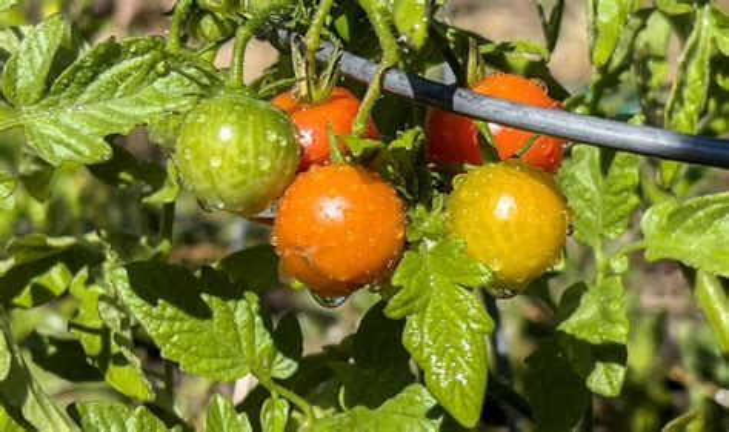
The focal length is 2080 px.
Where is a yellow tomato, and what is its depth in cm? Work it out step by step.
Position in the image: (509, 220)
Opposite edges: (476, 169), (542, 272)
Span in pixels = √((542 - 476)² + (272 - 169)²) = 122 px
Real span ≈ 2.8 cm
Distance from the camera = focal length × real span / span in pixels = 2080 × 2.8 / 122 = 47.7 cm
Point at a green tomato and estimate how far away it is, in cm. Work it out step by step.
Position in the image: (237, 154)
Opposite edges: (179, 136), (296, 171)
Span in pixels = √((296 - 179)² + (171 - 136)²) = 122 px
Real span ≈ 2.7 cm
Distance from the camera = focal length × real span / span in pixels = 2080 × 2.7 / 122 = 46.0 cm
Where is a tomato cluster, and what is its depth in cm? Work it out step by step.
Position in the image: (366, 206)
Opposite edges: (179, 163), (566, 212)
Span in pixels = √((566 - 179)² + (212 - 163)²) = 390 px
Real span ≈ 8.8 cm
Distance from the camera = focal length × real span / span in pixels = 2080 × 8.8 / 390 = 46.9 cm
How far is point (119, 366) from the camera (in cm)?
59.0
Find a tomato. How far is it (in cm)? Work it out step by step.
Position in the image: (505, 137)
Opposite edges: (428, 137), (562, 108)
Span in pixels = √((562 - 428)² + (137 - 108)²) = 137 px
Real span ≈ 3.3 cm
Distance from the camera = focal length × real span / span in pixels = 2080 × 3.3 / 137 = 50.1 cm
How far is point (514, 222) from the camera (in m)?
0.467
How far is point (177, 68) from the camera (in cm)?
49.9
